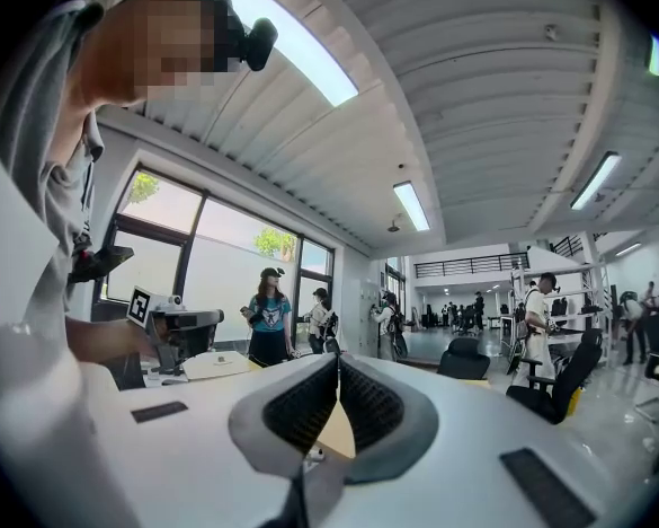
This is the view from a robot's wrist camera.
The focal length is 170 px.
In terms of depth, which comes first from the camera: point 377,141 or point 214,301?
Answer: point 377,141
How much farther away does point 299,323 sit than point 273,138? I need it in metres.
Answer: 1.26
Any idea how far point 273,138 is from point 398,182? I need it in metres.
Answer: 1.55
Point 488,186 is how far from the camera? I need it in metres.
Answer: 1.65
Is point 389,237 more in the foreground than point 398,182? Reply YES or NO.
Answer: NO.
